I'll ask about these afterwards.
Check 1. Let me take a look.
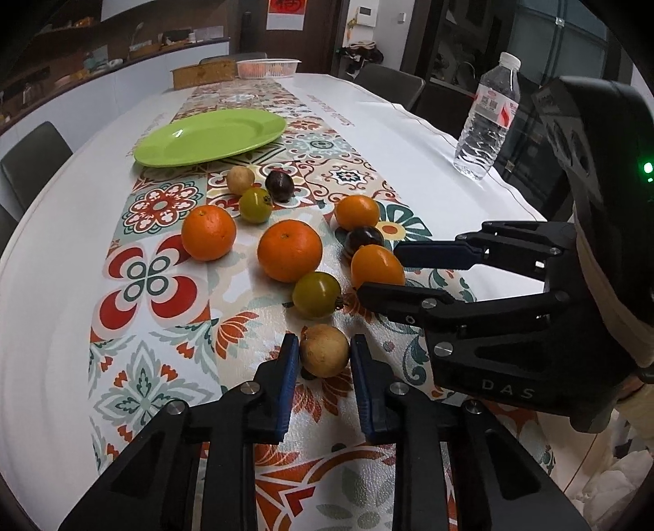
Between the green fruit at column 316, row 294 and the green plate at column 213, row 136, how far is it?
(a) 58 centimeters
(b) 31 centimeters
b
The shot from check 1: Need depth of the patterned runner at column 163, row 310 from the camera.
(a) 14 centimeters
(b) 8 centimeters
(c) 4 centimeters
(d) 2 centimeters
a
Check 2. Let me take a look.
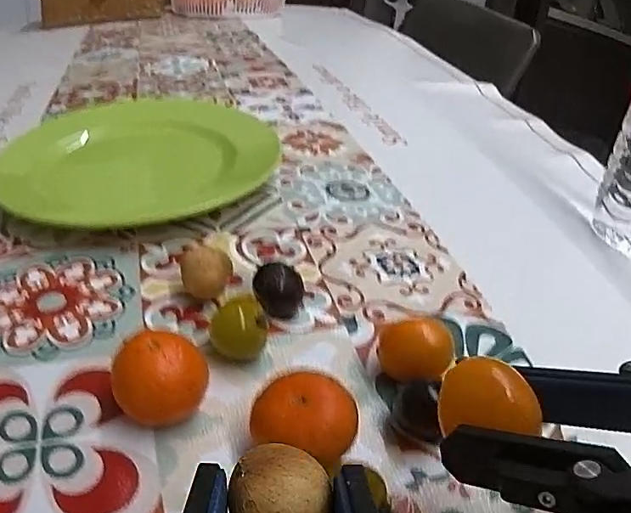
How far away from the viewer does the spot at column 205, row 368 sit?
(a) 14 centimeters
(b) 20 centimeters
b
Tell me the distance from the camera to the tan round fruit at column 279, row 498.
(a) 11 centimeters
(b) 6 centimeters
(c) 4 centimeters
a
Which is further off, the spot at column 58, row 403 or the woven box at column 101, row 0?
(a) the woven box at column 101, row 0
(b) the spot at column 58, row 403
a
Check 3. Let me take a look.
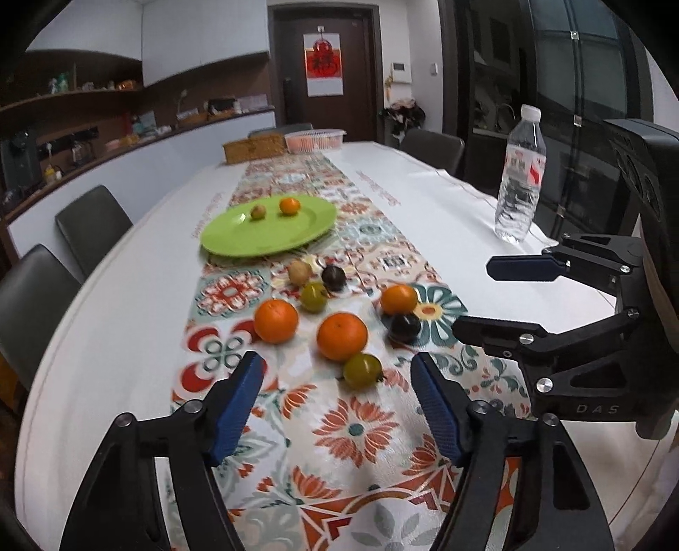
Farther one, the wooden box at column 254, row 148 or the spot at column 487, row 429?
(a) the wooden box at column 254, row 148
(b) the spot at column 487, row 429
a
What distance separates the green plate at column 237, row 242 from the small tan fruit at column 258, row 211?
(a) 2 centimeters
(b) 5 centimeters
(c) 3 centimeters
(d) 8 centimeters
d
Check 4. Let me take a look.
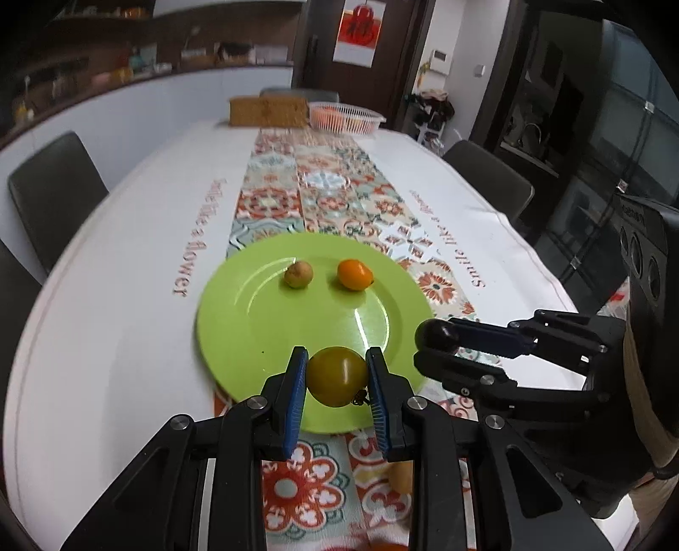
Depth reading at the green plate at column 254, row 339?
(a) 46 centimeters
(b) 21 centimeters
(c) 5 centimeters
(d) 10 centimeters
b
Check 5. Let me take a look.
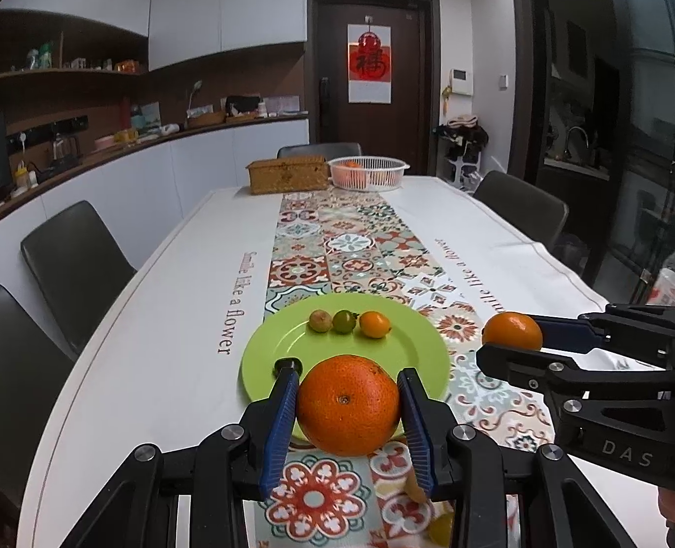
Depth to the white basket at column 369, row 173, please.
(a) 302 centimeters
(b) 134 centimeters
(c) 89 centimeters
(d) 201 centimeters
c
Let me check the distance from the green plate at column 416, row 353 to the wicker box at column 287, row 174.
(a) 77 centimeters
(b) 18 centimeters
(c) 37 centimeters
a
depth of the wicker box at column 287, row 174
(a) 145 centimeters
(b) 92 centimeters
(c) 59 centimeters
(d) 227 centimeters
b
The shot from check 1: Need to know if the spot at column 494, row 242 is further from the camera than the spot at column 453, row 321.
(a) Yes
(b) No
a
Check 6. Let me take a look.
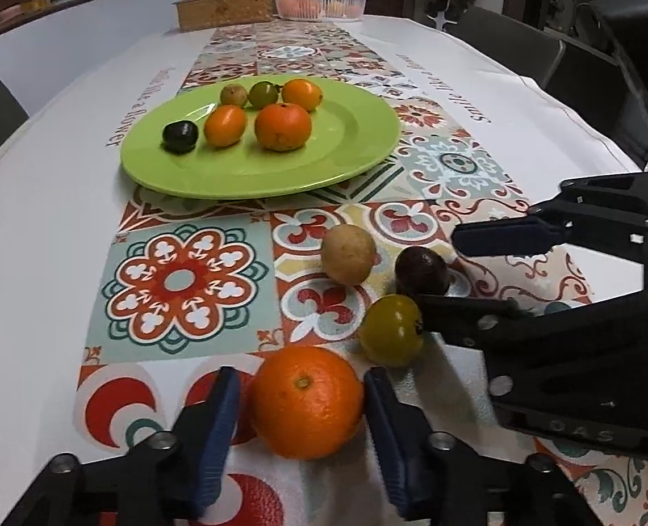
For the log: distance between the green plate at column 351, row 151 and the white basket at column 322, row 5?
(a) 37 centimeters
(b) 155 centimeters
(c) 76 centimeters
c
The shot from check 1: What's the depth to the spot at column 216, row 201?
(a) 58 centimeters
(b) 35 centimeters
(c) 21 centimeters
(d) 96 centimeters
c
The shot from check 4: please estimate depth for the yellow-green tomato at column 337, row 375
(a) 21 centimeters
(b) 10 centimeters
b
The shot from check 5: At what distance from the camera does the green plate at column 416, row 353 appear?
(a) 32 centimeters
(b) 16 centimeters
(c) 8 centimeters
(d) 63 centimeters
a
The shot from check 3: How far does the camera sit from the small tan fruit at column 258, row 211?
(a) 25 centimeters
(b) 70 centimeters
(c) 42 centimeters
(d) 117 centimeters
c
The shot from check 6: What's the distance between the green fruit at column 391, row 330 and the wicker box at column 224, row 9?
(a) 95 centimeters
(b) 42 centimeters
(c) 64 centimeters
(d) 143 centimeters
a
